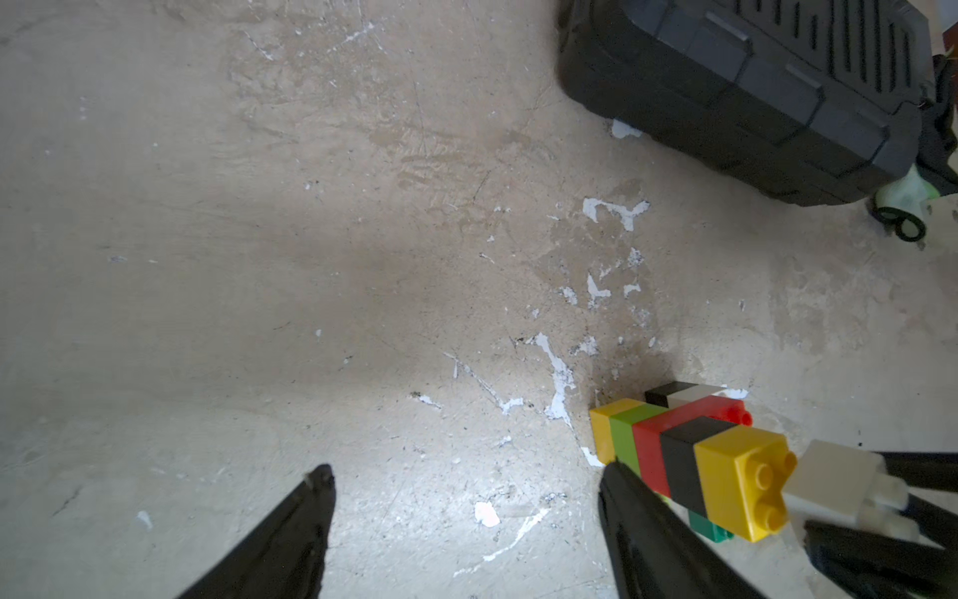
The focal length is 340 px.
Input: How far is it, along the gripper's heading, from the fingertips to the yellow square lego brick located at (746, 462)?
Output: 0.03 m
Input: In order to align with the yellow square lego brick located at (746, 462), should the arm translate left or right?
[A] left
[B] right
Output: [B] right
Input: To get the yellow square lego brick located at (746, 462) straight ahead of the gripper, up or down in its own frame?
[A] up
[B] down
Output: [B] down
